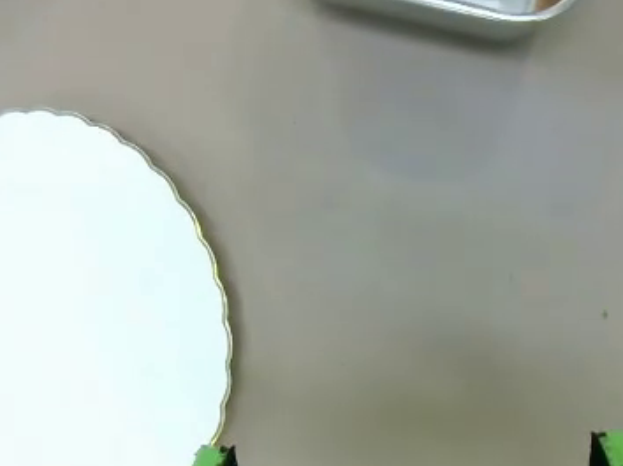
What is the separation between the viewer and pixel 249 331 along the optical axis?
0.290 m

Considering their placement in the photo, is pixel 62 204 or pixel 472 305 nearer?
pixel 472 305

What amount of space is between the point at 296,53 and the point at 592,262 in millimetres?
165

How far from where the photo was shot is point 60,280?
0.297 meters

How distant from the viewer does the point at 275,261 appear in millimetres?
288

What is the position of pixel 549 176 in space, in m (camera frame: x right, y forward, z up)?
(0.105, 0.268, 0.026)

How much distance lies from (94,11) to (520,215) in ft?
0.763

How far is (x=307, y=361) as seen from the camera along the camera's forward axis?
0.286 metres

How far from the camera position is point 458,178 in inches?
10.82

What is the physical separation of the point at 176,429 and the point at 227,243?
0.090 meters

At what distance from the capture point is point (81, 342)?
0.296 m

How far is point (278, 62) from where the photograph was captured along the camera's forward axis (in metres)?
0.287

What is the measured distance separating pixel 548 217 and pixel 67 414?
0.251 m

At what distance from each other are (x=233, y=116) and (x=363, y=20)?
0.244ft

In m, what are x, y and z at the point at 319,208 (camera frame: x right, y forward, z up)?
(0.003, 0.285, 0.011)

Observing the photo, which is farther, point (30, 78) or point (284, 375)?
point (30, 78)

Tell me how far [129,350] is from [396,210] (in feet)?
0.465

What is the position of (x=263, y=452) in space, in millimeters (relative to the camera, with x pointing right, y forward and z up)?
(-24, 289, -104)

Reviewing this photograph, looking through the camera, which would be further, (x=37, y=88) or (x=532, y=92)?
(x=37, y=88)

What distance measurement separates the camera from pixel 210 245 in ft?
0.959

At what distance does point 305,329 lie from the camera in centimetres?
28.6
